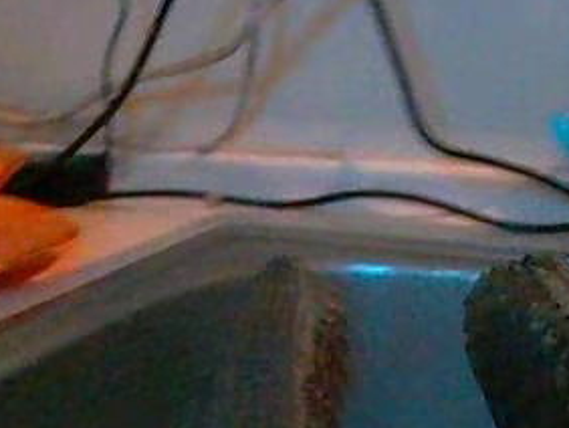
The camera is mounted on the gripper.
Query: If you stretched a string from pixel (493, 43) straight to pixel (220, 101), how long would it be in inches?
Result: About 8.2 inches, straight-line.
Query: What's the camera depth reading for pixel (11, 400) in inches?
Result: The camera is 13.7 inches from pixel (11, 400).
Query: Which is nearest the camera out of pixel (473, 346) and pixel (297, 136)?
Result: Pixel (473, 346), it seems.
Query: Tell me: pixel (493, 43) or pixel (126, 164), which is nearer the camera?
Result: Pixel (493, 43) is nearer the lens.
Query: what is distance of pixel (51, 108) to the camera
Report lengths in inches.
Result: About 25.8 inches from the camera.
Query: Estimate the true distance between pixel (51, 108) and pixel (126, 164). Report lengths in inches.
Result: Close to 3.1 inches.
